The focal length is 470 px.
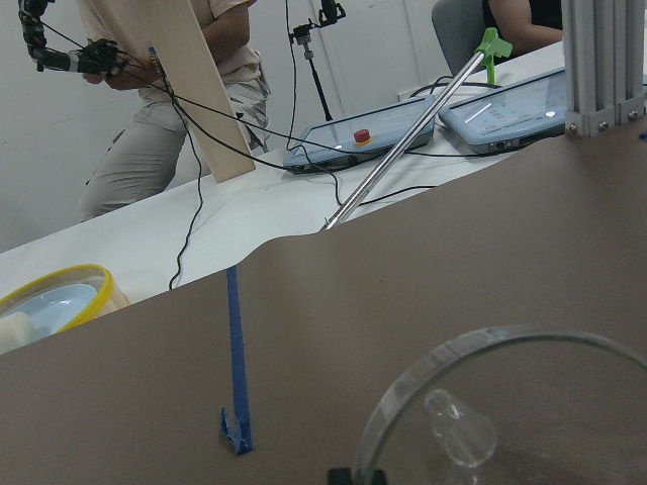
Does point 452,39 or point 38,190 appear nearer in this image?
point 452,39

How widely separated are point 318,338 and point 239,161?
746 mm

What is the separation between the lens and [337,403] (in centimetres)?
28.1

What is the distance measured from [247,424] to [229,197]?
2.262ft

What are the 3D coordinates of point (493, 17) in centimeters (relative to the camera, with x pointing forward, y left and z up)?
(147.8, -53.7, 71.7)

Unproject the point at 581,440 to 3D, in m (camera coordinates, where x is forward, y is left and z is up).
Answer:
(0.219, -0.121, -0.092)

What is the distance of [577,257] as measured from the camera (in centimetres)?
32.4

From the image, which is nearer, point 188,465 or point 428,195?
point 188,465

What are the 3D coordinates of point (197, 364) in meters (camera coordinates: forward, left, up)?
(0.354, 0.095, -0.090)

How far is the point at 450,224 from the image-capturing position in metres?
0.41

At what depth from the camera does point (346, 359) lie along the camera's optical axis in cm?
31.0

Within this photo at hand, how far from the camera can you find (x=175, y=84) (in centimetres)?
93.0

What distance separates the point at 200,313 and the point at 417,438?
0.764 feet

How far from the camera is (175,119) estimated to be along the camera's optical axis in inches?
54.04

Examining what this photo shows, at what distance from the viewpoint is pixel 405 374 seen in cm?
27.8

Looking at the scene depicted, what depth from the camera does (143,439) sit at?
30.7 cm

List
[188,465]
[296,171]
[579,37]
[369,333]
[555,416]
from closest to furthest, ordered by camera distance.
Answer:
1. [555,416]
2. [188,465]
3. [369,333]
4. [579,37]
5. [296,171]

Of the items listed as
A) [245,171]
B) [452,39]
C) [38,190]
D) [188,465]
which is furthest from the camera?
[38,190]

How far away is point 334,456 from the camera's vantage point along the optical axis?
0.825 feet

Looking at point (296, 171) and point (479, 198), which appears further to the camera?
point (296, 171)

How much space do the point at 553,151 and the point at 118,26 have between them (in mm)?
1245

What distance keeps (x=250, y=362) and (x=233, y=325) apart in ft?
0.17

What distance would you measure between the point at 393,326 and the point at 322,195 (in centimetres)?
50.6
